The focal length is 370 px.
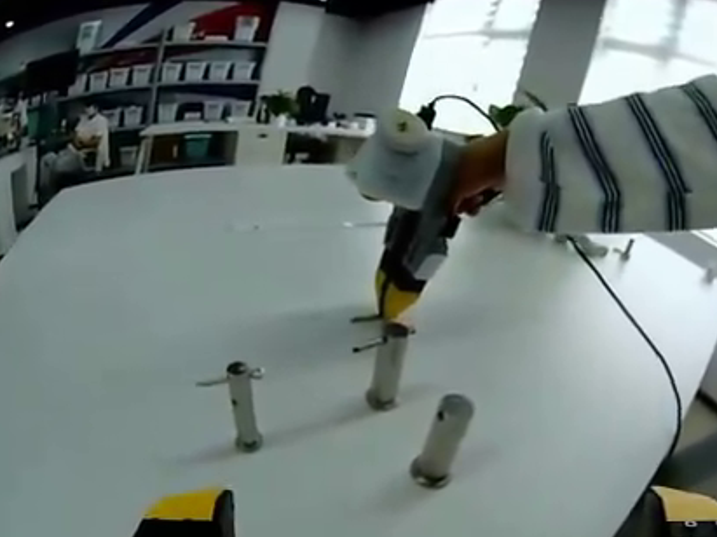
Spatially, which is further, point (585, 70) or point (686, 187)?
point (585, 70)

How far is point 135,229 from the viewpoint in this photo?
0.55m

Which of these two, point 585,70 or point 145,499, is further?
point 585,70

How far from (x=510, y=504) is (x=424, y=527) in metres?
0.06

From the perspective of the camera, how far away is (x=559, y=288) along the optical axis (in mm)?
548

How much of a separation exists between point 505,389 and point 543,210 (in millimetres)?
162

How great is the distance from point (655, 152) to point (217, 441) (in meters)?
0.36

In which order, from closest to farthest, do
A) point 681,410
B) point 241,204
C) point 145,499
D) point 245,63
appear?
point 145,499
point 681,410
point 241,204
point 245,63

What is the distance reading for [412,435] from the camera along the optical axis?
0.24 m

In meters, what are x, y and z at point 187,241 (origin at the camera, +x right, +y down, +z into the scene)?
(-0.257, -0.049, 0.511)

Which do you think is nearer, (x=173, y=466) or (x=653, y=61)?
(x=173, y=466)

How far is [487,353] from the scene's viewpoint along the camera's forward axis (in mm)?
348

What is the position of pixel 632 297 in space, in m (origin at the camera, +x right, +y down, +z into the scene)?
(0.543, 0.037, 0.592)

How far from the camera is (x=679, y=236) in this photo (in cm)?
164.8

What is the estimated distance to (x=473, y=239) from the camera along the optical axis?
0.70 metres

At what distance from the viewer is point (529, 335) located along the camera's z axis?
0.39m

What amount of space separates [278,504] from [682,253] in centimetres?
249.5

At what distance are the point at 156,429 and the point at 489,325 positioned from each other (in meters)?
0.35

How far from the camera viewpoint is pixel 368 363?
0.31 m

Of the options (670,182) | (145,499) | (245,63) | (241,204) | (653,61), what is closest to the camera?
(145,499)

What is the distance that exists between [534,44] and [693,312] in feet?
9.30

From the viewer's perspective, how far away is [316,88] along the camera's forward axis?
5143 mm

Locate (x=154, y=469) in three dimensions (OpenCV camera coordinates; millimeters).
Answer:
(-139, 118, 185)
